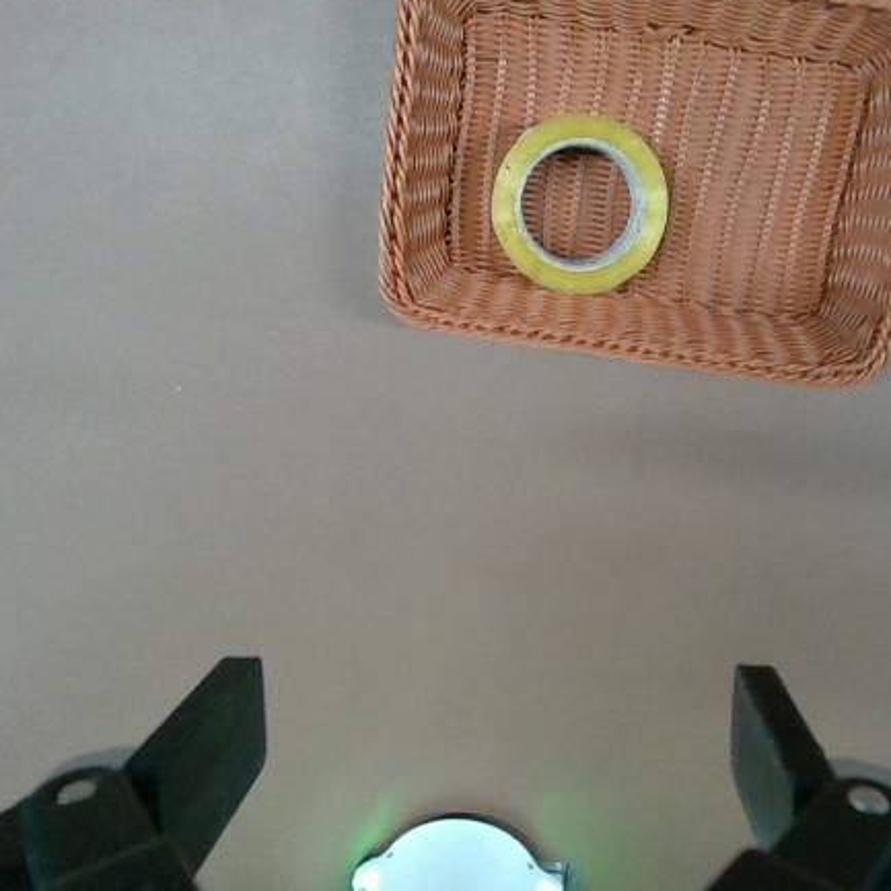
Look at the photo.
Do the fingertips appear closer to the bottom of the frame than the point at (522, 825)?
nope
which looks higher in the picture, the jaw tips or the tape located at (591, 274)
the tape located at (591, 274)
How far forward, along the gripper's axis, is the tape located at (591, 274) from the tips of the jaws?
15.8 inches
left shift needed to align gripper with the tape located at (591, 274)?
nope
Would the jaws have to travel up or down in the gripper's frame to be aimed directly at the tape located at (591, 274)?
up
